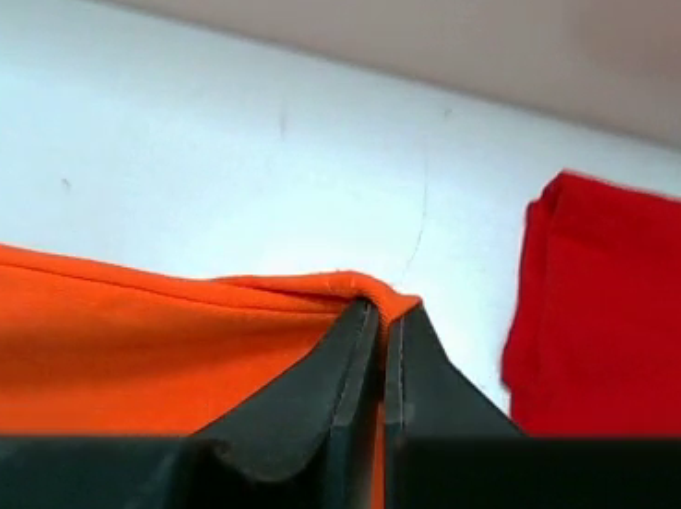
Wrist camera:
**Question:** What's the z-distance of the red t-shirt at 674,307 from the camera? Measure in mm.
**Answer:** Approximately 498 mm.

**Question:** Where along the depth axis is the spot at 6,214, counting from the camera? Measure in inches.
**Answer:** Approximately 22.6 in.

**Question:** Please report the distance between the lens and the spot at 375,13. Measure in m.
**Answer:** Approximately 0.535 m.

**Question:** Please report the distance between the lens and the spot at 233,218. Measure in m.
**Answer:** Approximately 0.564 m.

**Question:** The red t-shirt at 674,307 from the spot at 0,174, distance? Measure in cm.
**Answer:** Approximately 51.9 cm.

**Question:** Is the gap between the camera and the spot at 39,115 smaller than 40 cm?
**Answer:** No.

